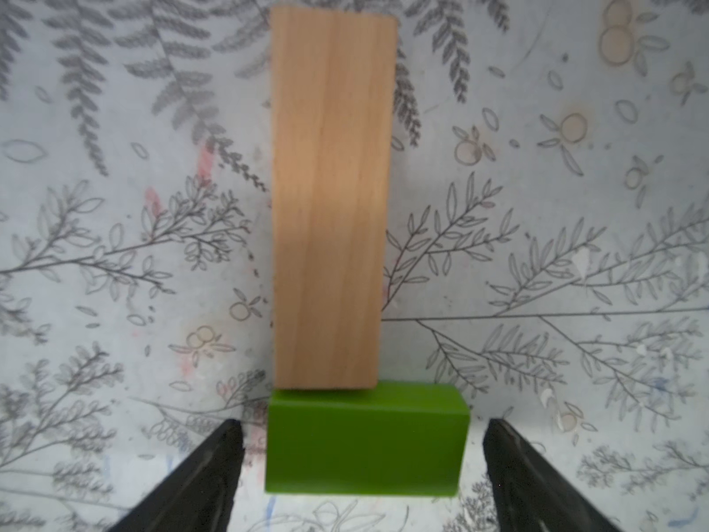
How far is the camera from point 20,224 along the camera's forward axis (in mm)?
87

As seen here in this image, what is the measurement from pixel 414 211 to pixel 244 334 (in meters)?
0.065

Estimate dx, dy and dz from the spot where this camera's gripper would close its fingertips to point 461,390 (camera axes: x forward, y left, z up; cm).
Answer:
(0.9, -3.4, 0.9)

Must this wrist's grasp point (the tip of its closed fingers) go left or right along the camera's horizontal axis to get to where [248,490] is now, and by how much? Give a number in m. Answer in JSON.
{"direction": "left", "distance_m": 0.041}

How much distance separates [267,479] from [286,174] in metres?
0.082

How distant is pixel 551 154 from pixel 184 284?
0.120 m

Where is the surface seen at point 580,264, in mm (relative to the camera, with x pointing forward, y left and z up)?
(99, -77, 1)

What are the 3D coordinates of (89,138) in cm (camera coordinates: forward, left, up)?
(8.4, 7.3, 3.3)

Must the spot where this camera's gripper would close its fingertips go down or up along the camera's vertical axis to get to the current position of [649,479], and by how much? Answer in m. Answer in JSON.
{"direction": "down", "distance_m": 0.030}

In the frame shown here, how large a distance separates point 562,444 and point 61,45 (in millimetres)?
197

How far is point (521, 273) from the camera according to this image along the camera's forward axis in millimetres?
98

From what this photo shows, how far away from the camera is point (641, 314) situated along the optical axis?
0.339 ft

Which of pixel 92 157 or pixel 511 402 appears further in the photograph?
pixel 511 402

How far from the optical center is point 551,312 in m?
0.101

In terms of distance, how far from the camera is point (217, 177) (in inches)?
3.45

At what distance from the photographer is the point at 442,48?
0.085 meters

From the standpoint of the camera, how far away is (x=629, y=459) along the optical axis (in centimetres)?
11.4

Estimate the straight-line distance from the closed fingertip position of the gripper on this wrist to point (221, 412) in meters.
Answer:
0.049

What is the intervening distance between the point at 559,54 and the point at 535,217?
0.045 meters

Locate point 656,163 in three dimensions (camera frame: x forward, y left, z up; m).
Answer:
(0.094, -0.099, 0.031)

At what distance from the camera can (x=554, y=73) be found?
3.44 inches

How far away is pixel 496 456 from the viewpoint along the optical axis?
8.7 centimetres

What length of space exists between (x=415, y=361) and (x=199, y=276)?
0.074 m
